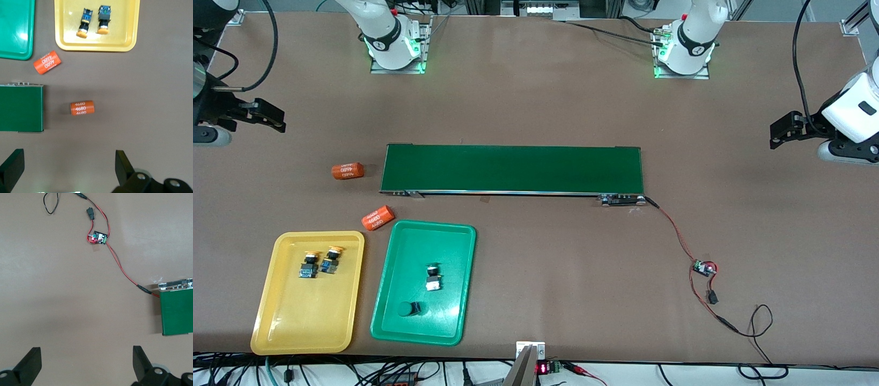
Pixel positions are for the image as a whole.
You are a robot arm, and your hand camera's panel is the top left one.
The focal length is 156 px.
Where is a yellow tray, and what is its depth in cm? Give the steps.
Pixel: (120, 40)
Edge pixels: (55, 25), (137, 25)
Apparent size = 137 - 55 = 82 px
True size ~ 26.6 cm
Distance from the camera = focal length * true size / apparent size = 156 * 26.6 / 82 = 50.6 cm
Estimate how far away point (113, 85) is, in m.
0.568
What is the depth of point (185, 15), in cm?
53.0
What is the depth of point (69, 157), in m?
0.620
